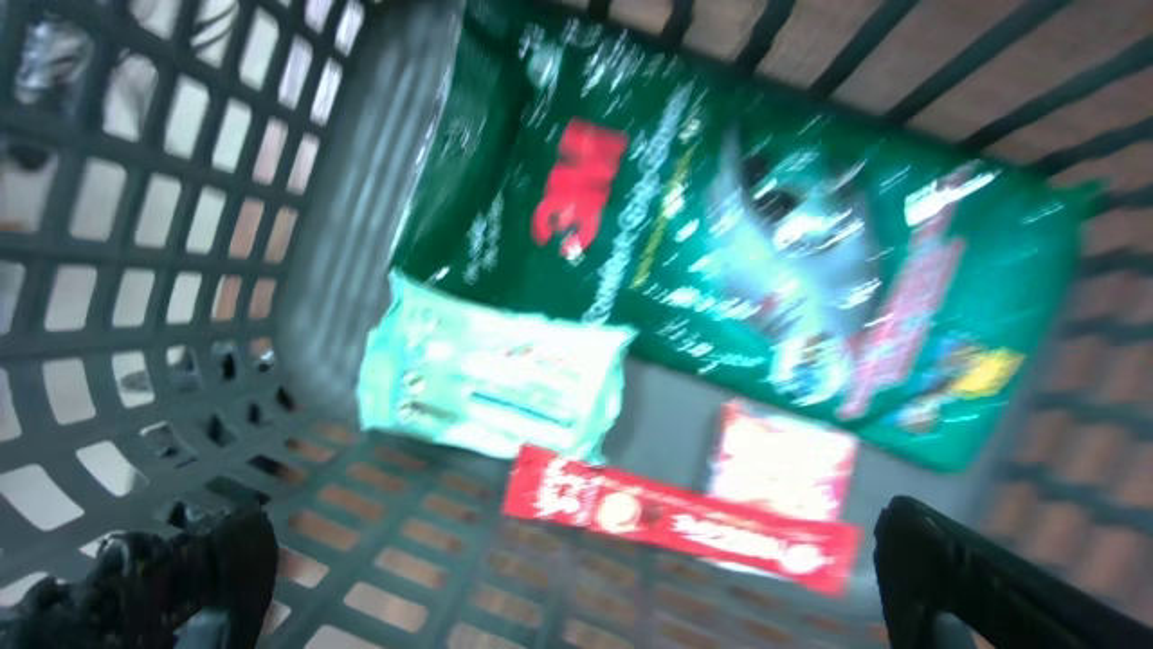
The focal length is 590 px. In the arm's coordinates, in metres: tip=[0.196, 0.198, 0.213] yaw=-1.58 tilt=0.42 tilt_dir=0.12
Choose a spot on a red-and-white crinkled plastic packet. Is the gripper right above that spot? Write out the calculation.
Red-and-white crinkled plastic packet: at (573, 494)
Going straight down, the gripper lands at: (598, 383)
Gap right in the picture ≈ -0.011 m
Gap up in the picture ≈ -0.050 m
Picture right, in the arm's axes = (cos(yaw), sin(yaw)) = (cos(-1.58), sin(-1.58)) = (-0.009, -1.000)
Picture up, in the arm's axes = (-sin(yaw), cos(yaw)) = (1.000, -0.009)
Move = gap right * picture right + gap up * picture up = -0.011 * (-0.009, -1.000) + (-0.050) * (1.000, -0.009) = (-0.050, 0.011) m
Goal = tip + move = (0.196, 0.198) + (-0.050, 0.011) = (0.146, 0.209) m
Length of the move = sqrt((-0.050)^2 + 0.011^2) = 0.051 m
Lined up (within 0.02 m)? 0.051 >= 0.02, so no
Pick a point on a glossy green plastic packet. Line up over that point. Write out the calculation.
Glossy green plastic packet: at (831, 262)
Going straight down, the gripper lands at: (598, 383)
Gap right in the picture ≈ 0.104 m
Gap up in the picture ≈ 0.056 m
Picture right, in the arm's axes = (cos(yaw), sin(yaw)) = (cos(-1.58), sin(-1.58)) = (-0.009, -1.000)
Picture up, in the arm's axes = (-sin(yaw), cos(yaw)) = (1.000, -0.009)
Move = gap right * picture right + gap up * picture up = 0.104 * (-0.009, -1.000) + 0.056 * (1.000, -0.009) = (0.055, -0.105) m
Goal = tip + move = (0.196, 0.198) + (0.055, -0.105) = (0.251, 0.093) m
Length of the move = sqrt(0.055^2 + (-0.105)^2) = 0.119 m
Lined up already (within 0.02 m)? 0.119 >= 0.02, so no
